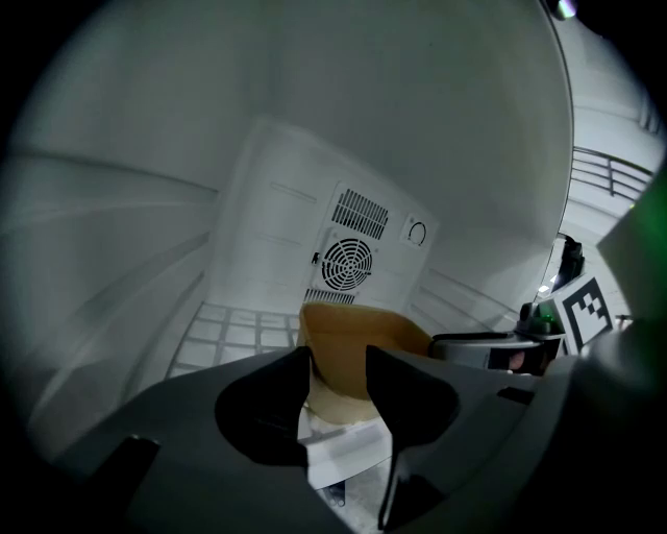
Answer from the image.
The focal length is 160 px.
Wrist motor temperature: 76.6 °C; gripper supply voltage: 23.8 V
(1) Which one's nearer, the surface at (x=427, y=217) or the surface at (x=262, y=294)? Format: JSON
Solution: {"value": "surface at (x=262, y=294)"}
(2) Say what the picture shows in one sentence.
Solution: A gripper with two black fingers is at a tan container inside a white, fridge-like compartment with a round vent on its back wall.
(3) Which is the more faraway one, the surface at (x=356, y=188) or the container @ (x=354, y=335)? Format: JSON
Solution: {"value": "surface at (x=356, y=188)"}
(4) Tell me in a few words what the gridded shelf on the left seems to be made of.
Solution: White coated wire or plastic
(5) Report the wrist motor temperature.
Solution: The wrist motor temperature is 76.6 °C.
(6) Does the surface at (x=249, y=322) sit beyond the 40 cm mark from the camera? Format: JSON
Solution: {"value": false}
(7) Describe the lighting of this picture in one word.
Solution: Dim
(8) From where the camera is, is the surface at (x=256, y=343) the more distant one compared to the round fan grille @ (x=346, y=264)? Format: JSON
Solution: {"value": false}
